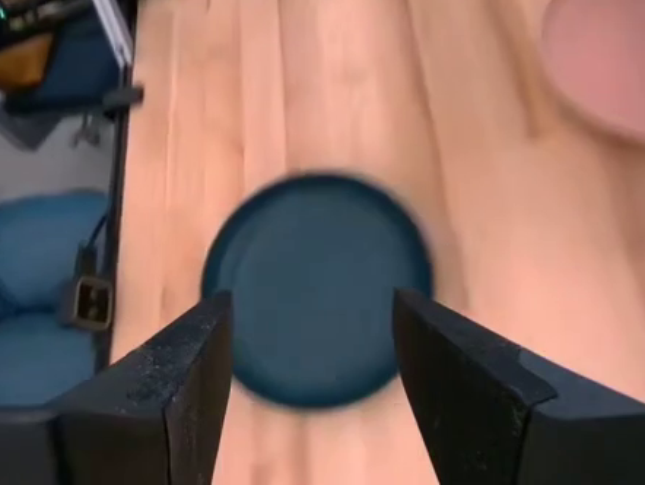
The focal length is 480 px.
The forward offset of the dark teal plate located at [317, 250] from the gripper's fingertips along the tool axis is 28 centimetres.
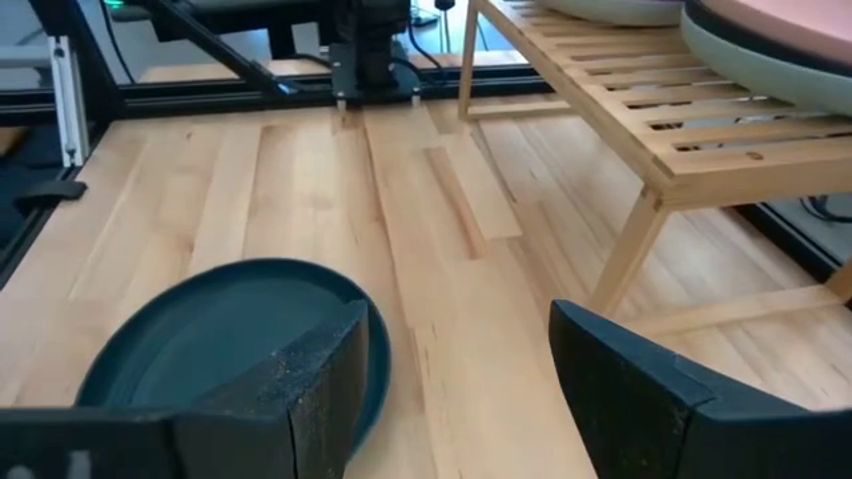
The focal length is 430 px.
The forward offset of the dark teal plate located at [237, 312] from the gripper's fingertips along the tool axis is 21 centimetres.
